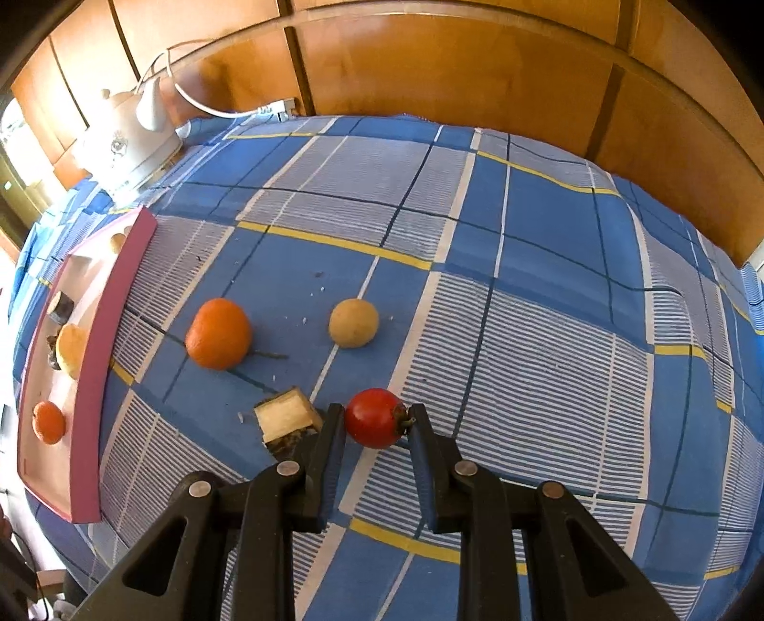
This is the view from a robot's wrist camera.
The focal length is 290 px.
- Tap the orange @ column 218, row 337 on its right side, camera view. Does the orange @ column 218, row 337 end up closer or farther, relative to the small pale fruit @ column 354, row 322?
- farther
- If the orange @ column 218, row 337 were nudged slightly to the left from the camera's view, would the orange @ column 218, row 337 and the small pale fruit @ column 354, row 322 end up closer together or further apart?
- further apart
